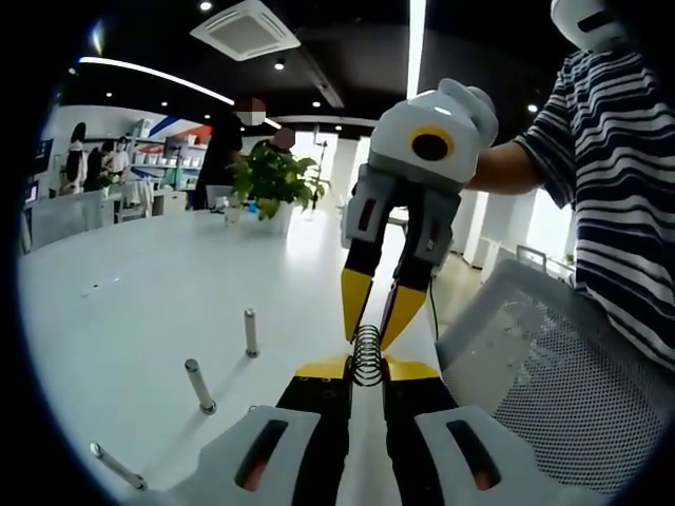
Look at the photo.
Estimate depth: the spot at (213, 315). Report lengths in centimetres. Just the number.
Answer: 26.2
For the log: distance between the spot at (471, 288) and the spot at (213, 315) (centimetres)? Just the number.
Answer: 328.0
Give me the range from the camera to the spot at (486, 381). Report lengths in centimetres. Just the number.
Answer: 21.3
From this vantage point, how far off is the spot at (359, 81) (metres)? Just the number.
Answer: 2.615
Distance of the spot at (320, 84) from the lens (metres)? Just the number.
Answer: 2.602
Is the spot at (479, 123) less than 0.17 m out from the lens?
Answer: Yes.
